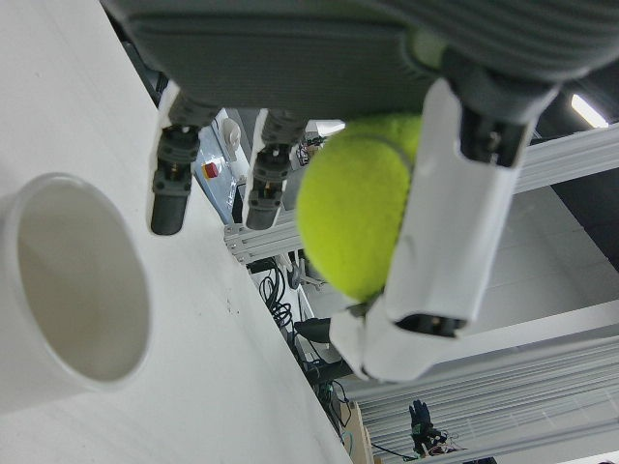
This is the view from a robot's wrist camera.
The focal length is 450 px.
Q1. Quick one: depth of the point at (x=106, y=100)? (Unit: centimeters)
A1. 43.7 cm

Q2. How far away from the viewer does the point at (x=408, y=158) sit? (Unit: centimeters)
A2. 9.7 cm

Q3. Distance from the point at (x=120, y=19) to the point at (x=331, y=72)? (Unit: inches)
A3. 1.5 in

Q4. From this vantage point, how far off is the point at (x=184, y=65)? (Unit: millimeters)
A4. 87 mm

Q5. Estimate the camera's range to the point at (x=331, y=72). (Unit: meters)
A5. 0.087 m

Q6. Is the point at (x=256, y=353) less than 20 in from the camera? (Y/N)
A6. N

